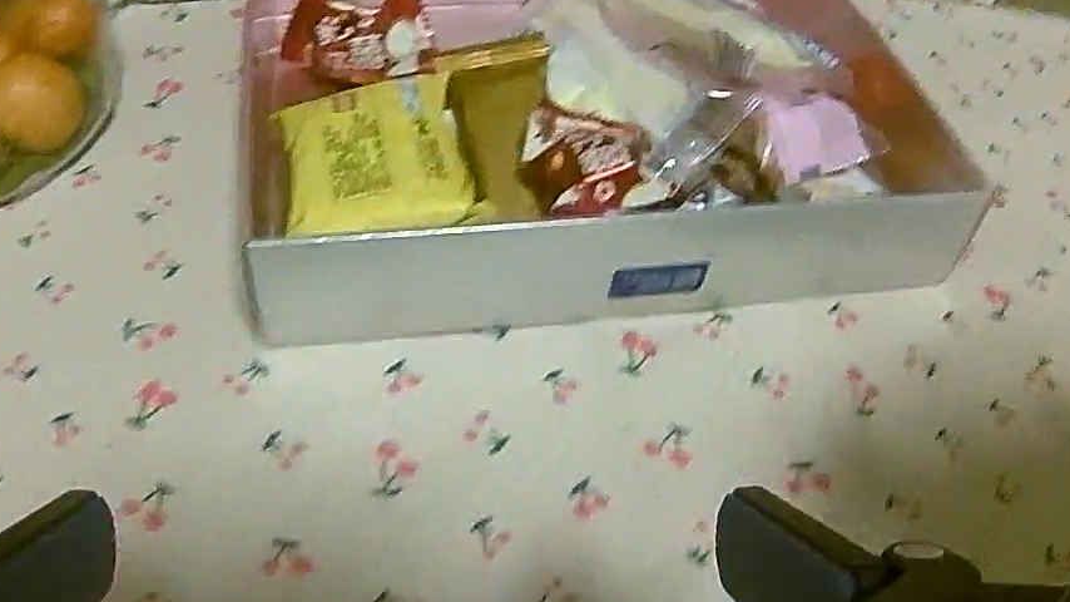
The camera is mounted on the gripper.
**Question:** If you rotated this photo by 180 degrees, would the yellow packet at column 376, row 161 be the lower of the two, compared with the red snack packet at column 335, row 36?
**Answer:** No

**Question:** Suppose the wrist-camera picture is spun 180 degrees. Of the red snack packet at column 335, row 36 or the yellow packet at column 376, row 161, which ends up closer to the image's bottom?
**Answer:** The red snack packet

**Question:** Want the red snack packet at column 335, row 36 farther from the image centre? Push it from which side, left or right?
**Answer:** Right

